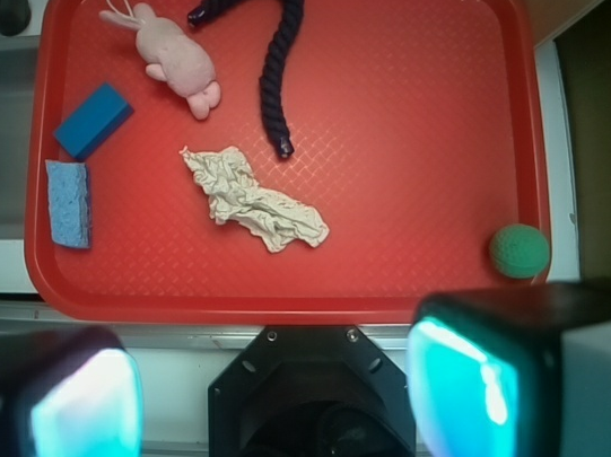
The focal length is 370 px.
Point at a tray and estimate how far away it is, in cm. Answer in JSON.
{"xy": [273, 302], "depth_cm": 28.4}
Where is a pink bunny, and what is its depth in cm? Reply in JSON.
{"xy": [174, 58], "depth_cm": 27.4}
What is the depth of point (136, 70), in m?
0.303
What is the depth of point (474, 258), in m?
0.294
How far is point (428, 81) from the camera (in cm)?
30.7
